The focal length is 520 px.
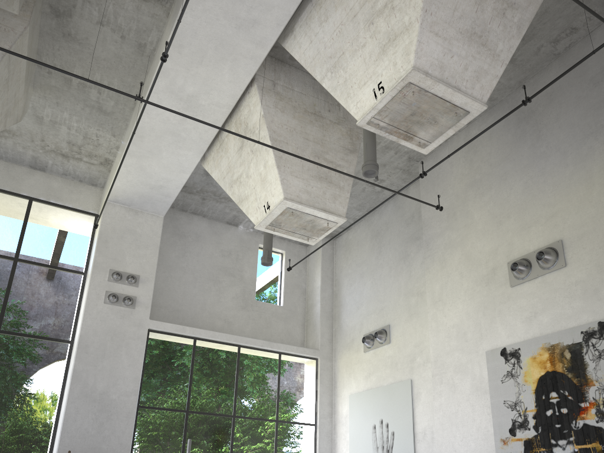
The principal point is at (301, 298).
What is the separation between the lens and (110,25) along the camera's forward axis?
28.0 ft

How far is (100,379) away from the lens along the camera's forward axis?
10967 millimetres

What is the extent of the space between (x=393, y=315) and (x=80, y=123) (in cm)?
800

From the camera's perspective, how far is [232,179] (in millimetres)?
9716

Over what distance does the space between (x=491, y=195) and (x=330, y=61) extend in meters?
4.20

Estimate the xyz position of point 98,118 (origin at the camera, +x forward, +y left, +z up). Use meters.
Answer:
(10.64, 4.19, 3.70)

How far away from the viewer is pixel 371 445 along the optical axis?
1184 centimetres

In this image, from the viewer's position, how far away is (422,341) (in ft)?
36.4

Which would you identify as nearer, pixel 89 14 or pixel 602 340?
pixel 602 340

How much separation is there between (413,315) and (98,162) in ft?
26.5

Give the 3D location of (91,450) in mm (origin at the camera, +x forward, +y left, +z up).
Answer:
(10468, 4261, -3067)

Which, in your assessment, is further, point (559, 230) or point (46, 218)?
point (46, 218)

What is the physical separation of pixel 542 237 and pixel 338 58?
4.32m

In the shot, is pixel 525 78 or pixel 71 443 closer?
pixel 525 78

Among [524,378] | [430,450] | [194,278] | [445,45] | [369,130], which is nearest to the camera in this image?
[445,45]

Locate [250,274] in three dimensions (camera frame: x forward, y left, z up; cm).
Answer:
(1451, 145, 67)

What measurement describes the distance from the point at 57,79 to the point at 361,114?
6.38 metres

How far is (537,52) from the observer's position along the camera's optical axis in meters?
8.78

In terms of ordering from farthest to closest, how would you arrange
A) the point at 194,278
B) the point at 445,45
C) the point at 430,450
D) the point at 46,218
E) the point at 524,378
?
the point at 46,218
the point at 194,278
the point at 430,450
the point at 524,378
the point at 445,45

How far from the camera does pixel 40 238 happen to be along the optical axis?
189 ft

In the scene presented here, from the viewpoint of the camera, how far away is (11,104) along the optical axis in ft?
26.5

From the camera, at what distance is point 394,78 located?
20.0 ft

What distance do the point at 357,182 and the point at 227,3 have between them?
5952mm
